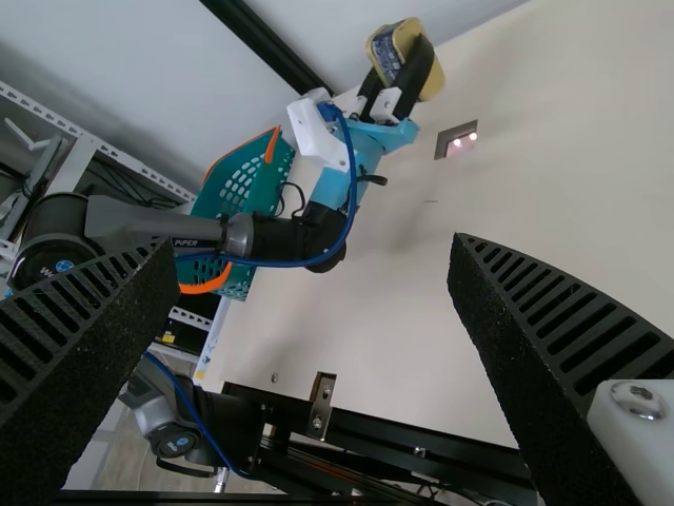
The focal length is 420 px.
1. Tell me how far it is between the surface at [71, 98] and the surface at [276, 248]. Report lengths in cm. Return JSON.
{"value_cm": 115.1}
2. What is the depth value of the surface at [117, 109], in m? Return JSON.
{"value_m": 1.211}
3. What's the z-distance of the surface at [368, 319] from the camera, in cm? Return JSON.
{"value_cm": 54.9}
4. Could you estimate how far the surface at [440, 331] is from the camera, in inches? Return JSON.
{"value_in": 18.4}
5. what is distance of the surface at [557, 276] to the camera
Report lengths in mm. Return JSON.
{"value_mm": 87}
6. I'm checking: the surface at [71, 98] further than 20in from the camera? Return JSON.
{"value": true}
